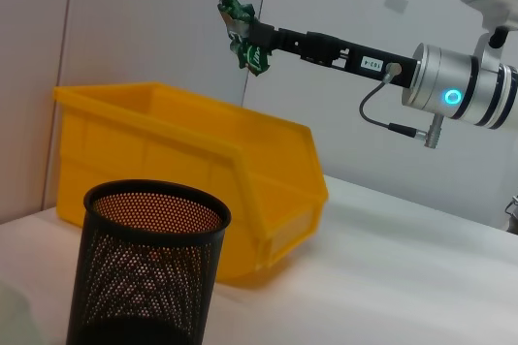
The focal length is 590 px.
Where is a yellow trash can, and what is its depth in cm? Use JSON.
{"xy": [194, 158], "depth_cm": 46.7}
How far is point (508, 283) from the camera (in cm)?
61.7
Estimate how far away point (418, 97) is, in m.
0.550
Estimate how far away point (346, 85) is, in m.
0.874
